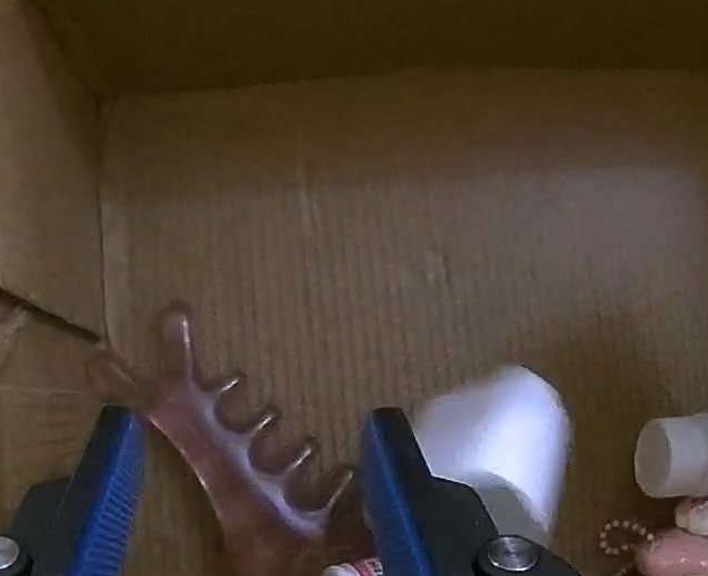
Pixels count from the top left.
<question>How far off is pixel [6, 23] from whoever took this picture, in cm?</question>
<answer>Roughly 12.5 cm from the viewpoint.</answer>
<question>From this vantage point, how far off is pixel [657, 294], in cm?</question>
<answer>The depth is 21.9 cm.</answer>
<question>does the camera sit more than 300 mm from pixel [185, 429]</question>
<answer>No</answer>
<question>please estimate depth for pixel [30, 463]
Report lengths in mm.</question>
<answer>Around 128 mm.</answer>
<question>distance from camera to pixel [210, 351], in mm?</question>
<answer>199 mm or so.</answer>
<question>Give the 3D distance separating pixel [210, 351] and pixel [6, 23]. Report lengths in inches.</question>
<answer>approx 4.4 in</answer>
